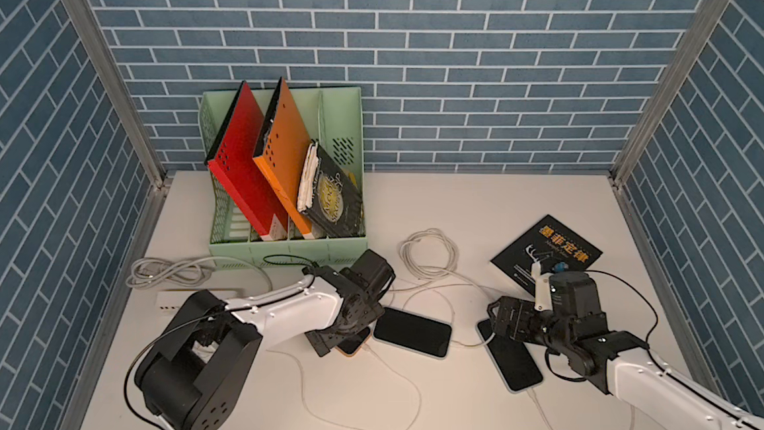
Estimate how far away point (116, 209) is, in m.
1.09
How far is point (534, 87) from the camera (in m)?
1.07
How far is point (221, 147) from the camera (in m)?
0.86
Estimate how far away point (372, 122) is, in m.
1.15
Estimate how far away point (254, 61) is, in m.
1.03
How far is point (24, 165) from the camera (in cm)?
79.0
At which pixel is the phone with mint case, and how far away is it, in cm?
(423, 333), 95.1 cm
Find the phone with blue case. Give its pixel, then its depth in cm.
(513, 360), 91.6 cm
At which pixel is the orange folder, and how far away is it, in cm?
(283, 145), 95.7 cm
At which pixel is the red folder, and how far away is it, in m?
(230, 155), 0.864 m
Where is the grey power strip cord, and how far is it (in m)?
(145, 271), 1.016 m
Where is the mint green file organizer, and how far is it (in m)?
(333, 118), 1.068 m
